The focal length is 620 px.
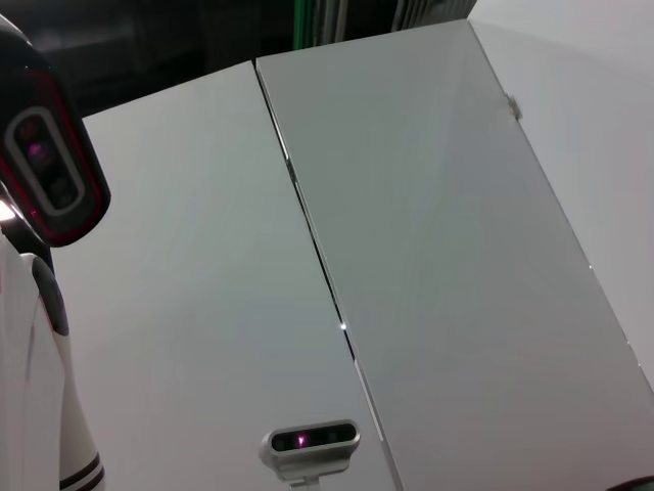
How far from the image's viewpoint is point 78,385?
0.861 metres

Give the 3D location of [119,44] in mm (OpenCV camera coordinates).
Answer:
(-1109, -1051, 3224)

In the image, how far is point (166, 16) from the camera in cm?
318.8

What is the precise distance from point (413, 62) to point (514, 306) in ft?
1.546

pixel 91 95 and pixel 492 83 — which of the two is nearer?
pixel 492 83

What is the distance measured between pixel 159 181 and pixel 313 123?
0.880 feet

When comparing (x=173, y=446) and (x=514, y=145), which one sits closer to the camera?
(x=173, y=446)

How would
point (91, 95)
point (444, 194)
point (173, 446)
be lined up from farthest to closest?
point (91, 95) > point (444, 194) > point (173, 446)

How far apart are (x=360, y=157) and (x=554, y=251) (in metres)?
0.344

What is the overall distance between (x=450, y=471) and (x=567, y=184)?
0.485 m

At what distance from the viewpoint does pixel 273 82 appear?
1.065 metres

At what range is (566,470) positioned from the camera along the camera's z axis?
854mm

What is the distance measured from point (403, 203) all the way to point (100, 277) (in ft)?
1.560

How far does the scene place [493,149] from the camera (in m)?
1.051

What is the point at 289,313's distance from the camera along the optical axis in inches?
35.76

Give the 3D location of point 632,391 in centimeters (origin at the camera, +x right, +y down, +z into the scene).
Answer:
(43.2, 20.8, 90.7)

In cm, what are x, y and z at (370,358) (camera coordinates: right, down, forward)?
(5.2, 15.9, 88.9)

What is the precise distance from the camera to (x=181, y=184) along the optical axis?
0.980 meters

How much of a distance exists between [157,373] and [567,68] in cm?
75.9

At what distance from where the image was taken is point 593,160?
37.03 inches

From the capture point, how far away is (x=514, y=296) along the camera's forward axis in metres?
0.945

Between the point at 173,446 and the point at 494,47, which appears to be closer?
the point at 173,446

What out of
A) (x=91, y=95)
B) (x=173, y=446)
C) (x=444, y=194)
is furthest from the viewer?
(x=91, y=95)
